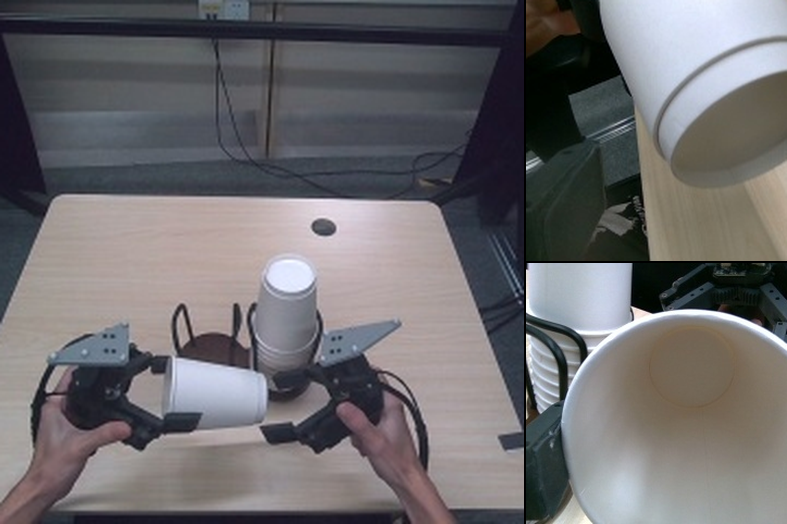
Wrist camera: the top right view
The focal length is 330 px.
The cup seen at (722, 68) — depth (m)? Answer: About 0.089 m.
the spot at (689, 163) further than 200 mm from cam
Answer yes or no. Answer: no
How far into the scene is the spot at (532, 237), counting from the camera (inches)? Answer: It's 2.6 in away.
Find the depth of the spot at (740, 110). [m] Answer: Approximately 0.097 m.
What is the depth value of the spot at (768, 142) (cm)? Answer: I'd estimate 12.1 cm.
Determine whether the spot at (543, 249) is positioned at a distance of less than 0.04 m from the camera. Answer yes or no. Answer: no
